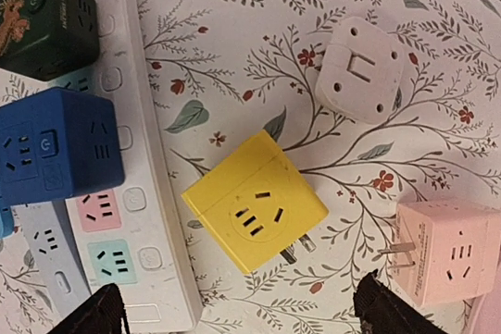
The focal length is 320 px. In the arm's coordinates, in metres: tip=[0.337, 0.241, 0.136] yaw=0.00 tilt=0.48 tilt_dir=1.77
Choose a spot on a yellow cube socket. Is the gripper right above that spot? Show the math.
Yellow cube socket: pixel (256, 203)
Spot straight below the gripper: (252, 243)
Error right in the picture ≈ 0.003 m
Error up in the picture ≈ 0.022 m
Picture right, in the arm's axes = (cos(yaw), sin(yaw)) = (cos(0.00), sin(0.00)) = (1.000, 0.000)
Picture up, in the arm's axes = (-sin(yaw), cos(yaw)) = (0.000, 1.000)
Move = error right × picture right + error up × picture up = 0.003 × (1.000, 0.000) + 0.022 × (0.000, 1.000) = (0.003, 0.022) m
Target = tip + move = (0.337, 0.241) + (0.003, 0.022) = (0.340, 0.263) m
Distance to move = √(0.003² + 0.022²) = 0.022 m
Lined up (within 0.02 m)? 0.022 ≥ 0.02, so no
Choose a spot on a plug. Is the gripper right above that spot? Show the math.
Plug: pixel (360, 73)
Spot straight below the gripper: (252, 243)
Error right in the picture ≈ 0.071 m
Error up in the picture ≈ 0.097 m
Picture right, in the arm's axes = (cos(yaw), sin(yaw)) = (cos(0.00), sin(0.00)) = (1.000, 0.000)
Picture up, in the arm's axes = (-sin(yaw), cos(yaw)) = (0.000, 1.000)
Move = error right × picture right + error up × picture up = 0.071 × (1.000, 0.000) + 0.097 × (0.000, 1.000) = (0.071, 0.097) m
Target = tip + move = (0.337, 0.241) + (0.071, 0.097) = (0.408, 0.338) m
Distance to move = √(0.071² + 0.097²) = 0.120 m
Lined up (within 0.02 m)? 0.120 ≥ 0.02, so no
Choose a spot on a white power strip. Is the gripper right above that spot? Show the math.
White power strip: pixel (128, 232)
Spot straight below the gripper: (252, 243)
Error right in the picture ≈ -0.085 m
Error up in the picture ≈ -0.005 m (as if seen from straight overhead; perspective puts the point's pixel above the landing spot)
Picture right, in the arm's axes = (cos(yaw), sin(yaw)) = (cos(0.00), sin(0.00)) = (1.000, 0.000)
Picture up, in the arm's axes = (-sin(yaw), cos(yaw)) = (0.000, 1.000)
Move = error right × picture right + error up × picture up = -0.085 × (1.000, 0.000) + (-0.005) × (0.000, 1.000) = (-0.085, -0.005) m
Target = tip + move = (0.337, 0.241) + (-0.085, -0.005) = (0.252, 0.236) m
Distance to move = √((-0.085)² + (-0.005)²) = 0.085 m
Lined up (within 0.02 m)? 0.085 ≥ 0.02, so no
